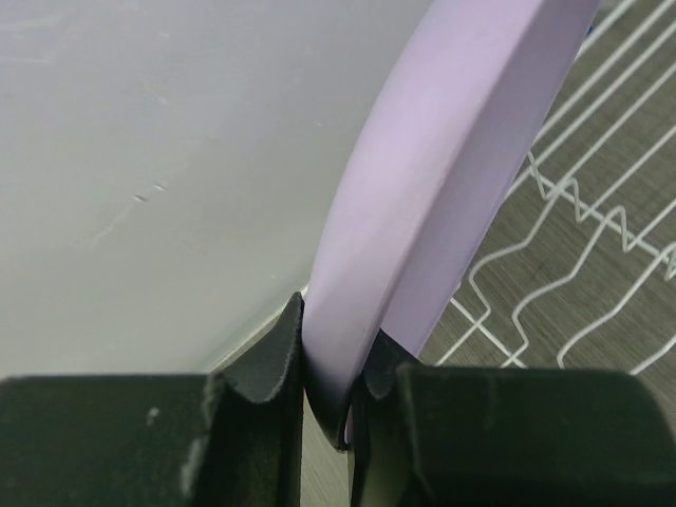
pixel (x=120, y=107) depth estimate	8.0 inches
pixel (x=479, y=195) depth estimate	6.9 inches
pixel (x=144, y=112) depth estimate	8.3 inches
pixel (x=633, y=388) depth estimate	1.3 inches
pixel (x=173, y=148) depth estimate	9.2 inches
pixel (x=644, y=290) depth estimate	10.5 inches
